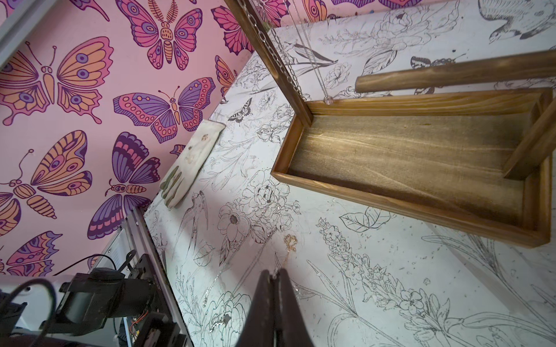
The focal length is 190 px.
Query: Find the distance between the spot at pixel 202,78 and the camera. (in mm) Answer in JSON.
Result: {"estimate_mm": 655}
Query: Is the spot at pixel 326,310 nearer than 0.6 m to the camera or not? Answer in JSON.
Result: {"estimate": true}
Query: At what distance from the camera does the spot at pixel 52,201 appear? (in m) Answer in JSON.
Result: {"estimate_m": 0.508}
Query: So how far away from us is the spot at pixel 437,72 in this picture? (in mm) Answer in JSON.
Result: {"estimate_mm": 150}
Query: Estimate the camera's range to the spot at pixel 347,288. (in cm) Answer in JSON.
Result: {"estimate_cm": 24.7}
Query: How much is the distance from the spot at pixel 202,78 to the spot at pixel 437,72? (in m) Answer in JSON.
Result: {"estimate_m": 0.658}
